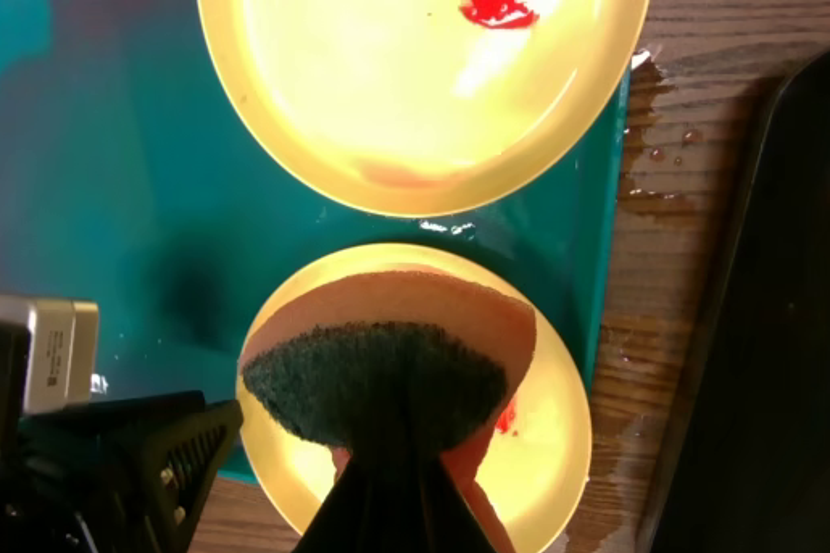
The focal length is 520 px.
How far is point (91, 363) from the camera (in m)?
0.204
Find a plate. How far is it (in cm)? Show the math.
Pixel: (415, 103)
Endpoints: (236, 108), (601, 108)
Apparent size = 601 − 236 = 365 px
Actual size ≈ 16.5 cm
Distance from the camera = focal length × actual size ÷ apparent size = 520 × 16.5 ÷ 365 = 23.5 cm
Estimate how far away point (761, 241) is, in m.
0.219
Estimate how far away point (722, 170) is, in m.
0.222
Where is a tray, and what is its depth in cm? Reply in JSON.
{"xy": [113, 200], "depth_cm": 31.3}
